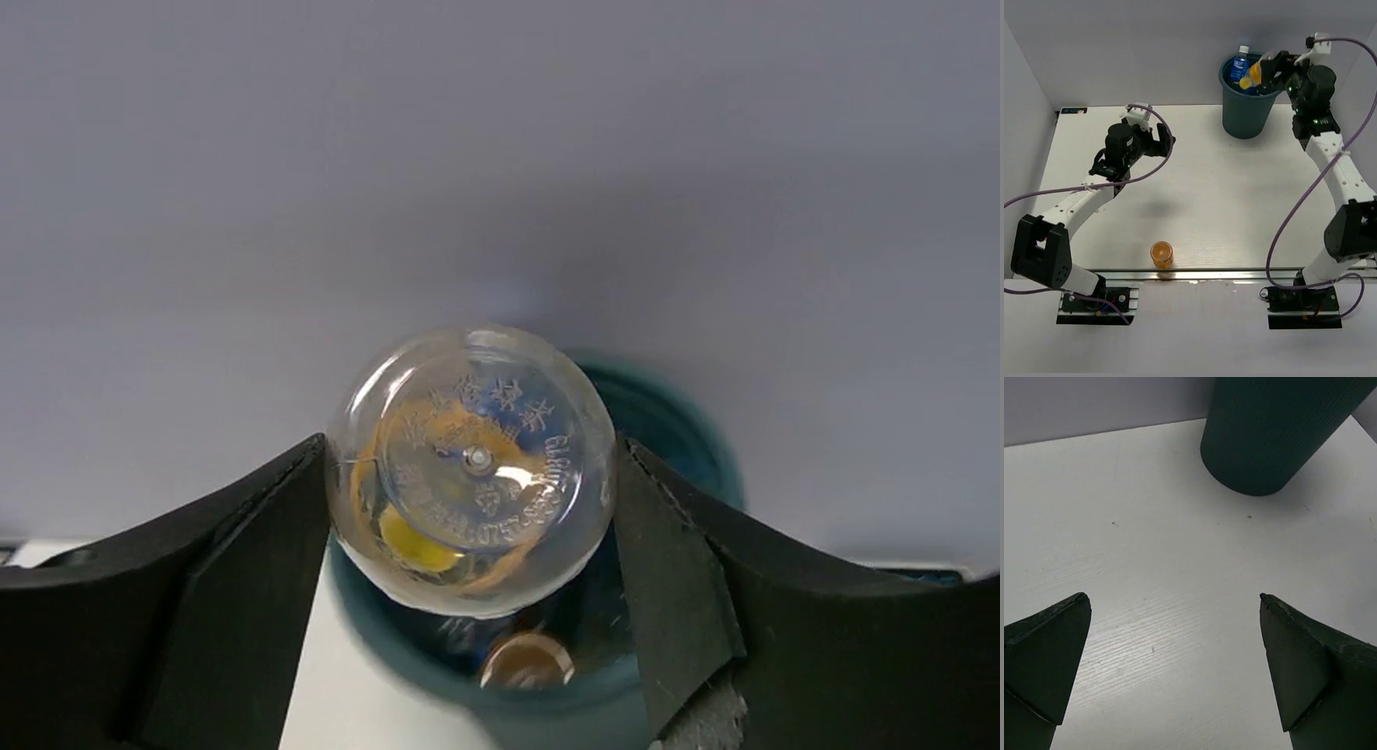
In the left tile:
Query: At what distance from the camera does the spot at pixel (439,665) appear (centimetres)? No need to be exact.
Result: Approximately 28 centimetres.
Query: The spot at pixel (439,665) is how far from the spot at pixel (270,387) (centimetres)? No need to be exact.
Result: About 30 centimetres, straight-line.
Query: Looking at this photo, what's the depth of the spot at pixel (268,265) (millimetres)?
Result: Approximately 416 millimetres.
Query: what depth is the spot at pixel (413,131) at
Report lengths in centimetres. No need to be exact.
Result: Somewhere near 34 centimetres.
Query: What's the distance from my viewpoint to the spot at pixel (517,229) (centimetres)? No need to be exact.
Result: 37 centimetres, roughly.
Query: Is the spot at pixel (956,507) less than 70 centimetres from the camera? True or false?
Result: True.
